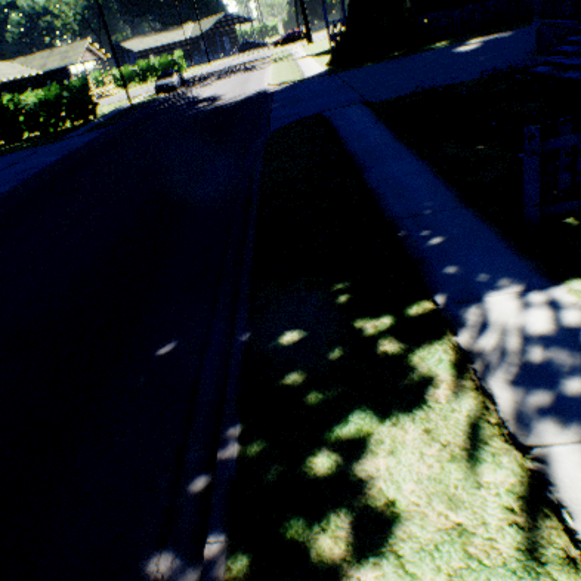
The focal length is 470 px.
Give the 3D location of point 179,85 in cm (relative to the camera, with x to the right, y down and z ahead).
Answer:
(-945, -1754, 3783)

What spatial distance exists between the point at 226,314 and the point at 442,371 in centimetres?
262

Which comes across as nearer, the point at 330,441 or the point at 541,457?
the point at 541,457

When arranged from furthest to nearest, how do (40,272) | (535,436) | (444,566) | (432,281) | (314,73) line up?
(314,73) > (40,272) > (432,281) > (535,436) > (444,566)

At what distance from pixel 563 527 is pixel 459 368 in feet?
4.45

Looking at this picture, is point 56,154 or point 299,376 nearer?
point 299,376

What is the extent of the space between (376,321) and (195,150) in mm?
11392

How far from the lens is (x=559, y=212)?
5.91 meters

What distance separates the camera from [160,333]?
18.6 ft

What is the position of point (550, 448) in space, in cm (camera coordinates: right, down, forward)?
(167, 100, 341)

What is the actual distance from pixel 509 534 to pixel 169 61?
68.5 metres

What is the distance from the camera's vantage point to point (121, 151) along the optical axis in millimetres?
17235

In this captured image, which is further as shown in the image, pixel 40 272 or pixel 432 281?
pixel 40 272

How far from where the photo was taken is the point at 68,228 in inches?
397

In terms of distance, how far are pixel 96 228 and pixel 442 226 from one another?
22.8 ft

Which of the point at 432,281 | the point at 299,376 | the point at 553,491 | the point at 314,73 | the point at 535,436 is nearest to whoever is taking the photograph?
the point at 553,491

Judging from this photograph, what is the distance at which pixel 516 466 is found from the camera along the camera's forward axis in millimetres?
3333

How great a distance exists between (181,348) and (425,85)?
1406cm

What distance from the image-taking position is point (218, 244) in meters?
7.65

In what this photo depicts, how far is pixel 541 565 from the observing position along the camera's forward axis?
9.28 feet

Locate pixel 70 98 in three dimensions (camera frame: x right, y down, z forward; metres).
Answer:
(-14.78, -12.91, 29.16)

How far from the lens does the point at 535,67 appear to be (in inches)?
560

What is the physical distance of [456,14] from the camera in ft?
86.6
